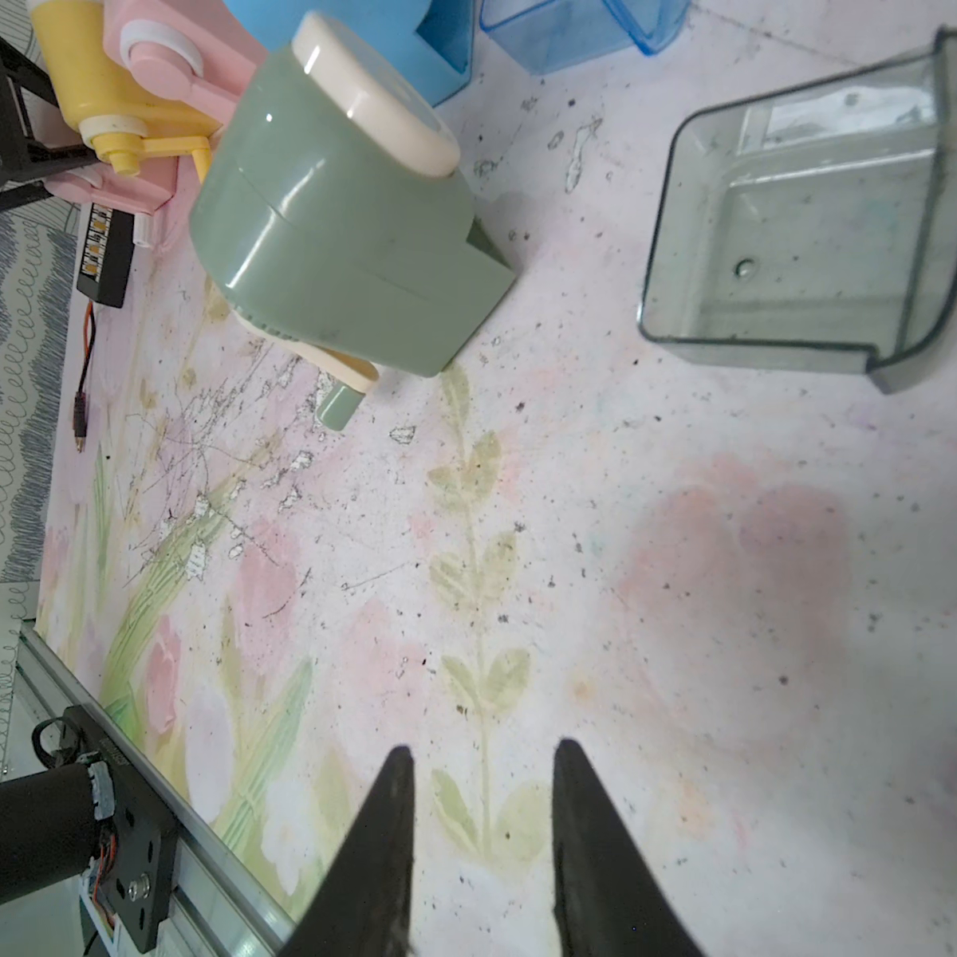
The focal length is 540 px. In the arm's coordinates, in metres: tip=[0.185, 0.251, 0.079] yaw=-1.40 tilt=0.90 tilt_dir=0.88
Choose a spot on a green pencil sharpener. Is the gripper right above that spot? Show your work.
Green pencil sharpener: pixel (348, 254)
Spot straight below the gripper: (637, 704)
Error right in the image ≈ -0.046 m
Error up in the image ≈ 0.111 m
Image right, in the arm's axes = (cos(yaw), sin(yaw)) = (cos(-1.40), sin(-1.40)) = (0.170, -0.985)
Image up, in the arm's axes = (-sin(yaw), cos(yaw)) = (0.985, 0.170)
Move = error right × image right + error up × image up = -0.046 × (0.170, -0.985) + 0.111 × (0.985, 0.170) = (0.102, 0.064) m
New position = tip + move = (0.185, 0.251) + (0.102, 0.064) = (0.287, 0.315) m
Distance to move = √(0.102² + 0.064²) = 0.120 m
Lined up (within 0.02 m)? 0.120 ≥ 0.02, so no
